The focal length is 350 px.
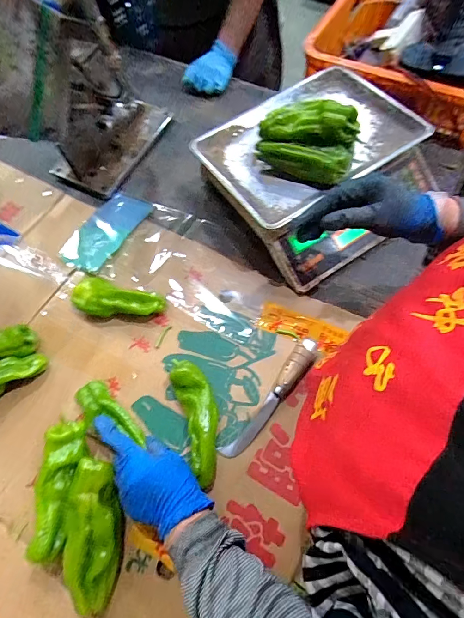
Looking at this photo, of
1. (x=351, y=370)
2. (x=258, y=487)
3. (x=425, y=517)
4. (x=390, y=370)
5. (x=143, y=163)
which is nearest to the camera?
(x=425, y=517)

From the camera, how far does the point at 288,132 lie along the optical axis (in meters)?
0.530

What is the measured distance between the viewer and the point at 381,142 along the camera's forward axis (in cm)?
56.0

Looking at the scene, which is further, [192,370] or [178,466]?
[192,370]

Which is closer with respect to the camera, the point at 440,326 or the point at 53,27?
the point at 440,326

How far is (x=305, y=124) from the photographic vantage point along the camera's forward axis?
51.6 cm

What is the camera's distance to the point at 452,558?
0.499ft

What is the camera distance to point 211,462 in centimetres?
46.2

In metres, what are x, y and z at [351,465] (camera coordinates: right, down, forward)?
(0.077, 0.102, 0.227)

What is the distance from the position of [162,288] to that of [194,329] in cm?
8.8

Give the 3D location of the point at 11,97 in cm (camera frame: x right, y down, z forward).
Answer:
(-31.6, -30.3, 50.1)

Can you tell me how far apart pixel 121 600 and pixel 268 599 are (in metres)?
0.209

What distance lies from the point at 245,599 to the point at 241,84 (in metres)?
0.874

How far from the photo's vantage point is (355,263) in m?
0.579

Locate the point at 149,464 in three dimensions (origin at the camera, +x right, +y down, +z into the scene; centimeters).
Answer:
(-9.5, 18.0, 40.5)

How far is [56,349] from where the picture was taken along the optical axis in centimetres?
55.5

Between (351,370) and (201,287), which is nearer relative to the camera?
(351,370)

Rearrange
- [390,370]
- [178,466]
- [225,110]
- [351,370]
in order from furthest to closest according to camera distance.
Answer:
[225,110] > [178,466] > [351,370] > [390,370]

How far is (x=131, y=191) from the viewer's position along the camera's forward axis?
2.279 feet

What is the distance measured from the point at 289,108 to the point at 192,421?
470mm

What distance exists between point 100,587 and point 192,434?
19.2 centimetres

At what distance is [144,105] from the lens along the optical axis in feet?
2.494

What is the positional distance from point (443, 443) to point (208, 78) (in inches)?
31.58
